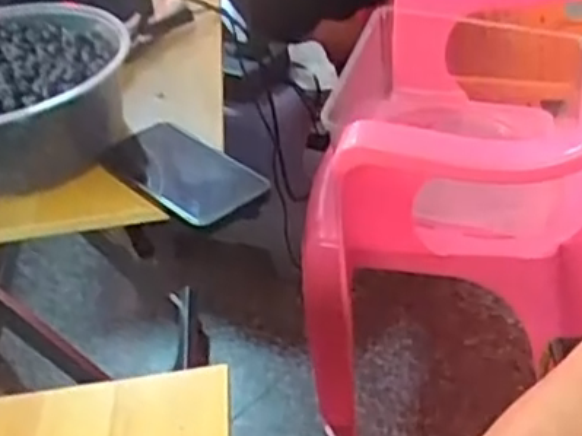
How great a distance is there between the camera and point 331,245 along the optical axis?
997mm

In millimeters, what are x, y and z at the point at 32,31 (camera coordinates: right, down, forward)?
(-255, -185, 862)

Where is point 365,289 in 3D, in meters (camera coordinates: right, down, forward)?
(0.115, 0.110, 1.290)

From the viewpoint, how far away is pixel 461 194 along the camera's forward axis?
0.989 m

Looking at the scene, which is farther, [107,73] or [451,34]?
[451,34]

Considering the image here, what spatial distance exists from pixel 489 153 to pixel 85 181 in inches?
15.46

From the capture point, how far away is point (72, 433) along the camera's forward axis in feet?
1.768

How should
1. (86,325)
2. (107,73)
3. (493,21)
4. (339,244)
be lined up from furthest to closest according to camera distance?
(86,325)
(493,21)
(339,244)
(107,73)

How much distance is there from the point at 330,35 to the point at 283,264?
1.461ft

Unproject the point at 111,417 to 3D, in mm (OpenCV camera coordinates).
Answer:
(-113, 126, 542)

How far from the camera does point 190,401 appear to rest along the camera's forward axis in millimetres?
542

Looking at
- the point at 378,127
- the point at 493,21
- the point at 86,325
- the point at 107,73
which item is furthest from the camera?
the point at 86,325

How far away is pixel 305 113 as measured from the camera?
4.691 feet

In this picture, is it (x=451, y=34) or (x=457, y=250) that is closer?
(x=457, y=250)

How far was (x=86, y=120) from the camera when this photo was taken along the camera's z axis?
0.752 metres

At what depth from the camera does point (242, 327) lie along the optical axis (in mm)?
1332

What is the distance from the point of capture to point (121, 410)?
21.40 inches

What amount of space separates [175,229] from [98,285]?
0.193m

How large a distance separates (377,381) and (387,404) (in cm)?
4.8

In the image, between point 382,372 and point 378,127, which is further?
point 382,372

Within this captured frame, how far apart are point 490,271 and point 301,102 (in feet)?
1.808

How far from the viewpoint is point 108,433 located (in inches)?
21.12

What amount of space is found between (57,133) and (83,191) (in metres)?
0.055
